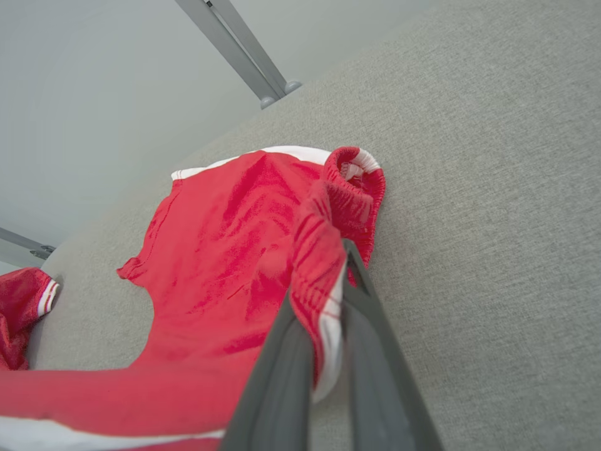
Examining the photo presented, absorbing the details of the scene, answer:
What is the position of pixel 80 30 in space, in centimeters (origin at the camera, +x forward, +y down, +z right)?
(57.7, -36.2, -40.8)

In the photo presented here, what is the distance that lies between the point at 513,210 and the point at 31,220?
128.0 centimetres

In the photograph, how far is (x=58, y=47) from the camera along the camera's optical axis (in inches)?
23.58

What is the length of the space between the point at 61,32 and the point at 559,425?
850 millimetres

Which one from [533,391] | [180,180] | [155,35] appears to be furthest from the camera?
[155,35]

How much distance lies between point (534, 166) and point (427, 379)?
144mm

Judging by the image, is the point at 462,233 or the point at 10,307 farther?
the point at 10,307

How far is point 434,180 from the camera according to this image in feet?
0.700

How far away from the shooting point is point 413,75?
279mm

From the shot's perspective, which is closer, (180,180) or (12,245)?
(180,180)

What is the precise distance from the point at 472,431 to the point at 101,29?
0.782 m

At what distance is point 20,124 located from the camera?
0.728 meters

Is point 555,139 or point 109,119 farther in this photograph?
point 109,119

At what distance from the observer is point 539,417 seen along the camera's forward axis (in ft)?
0.444

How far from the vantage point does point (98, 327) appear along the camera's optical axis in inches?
13.66

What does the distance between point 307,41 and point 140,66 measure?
1.123 ft

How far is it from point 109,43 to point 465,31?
0.635m

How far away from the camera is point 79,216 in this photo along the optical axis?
99.9cm

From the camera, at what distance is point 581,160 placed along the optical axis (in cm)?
17.0

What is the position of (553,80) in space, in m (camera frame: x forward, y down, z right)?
(0.204, -0.103, 0.179)

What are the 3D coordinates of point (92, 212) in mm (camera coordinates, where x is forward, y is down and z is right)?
(981, -41, -640)

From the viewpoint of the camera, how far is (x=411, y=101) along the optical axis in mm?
263

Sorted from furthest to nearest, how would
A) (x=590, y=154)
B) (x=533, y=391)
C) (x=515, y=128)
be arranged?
(x=515, y=128) → (x=590, y=154) → (x=533, y=391)
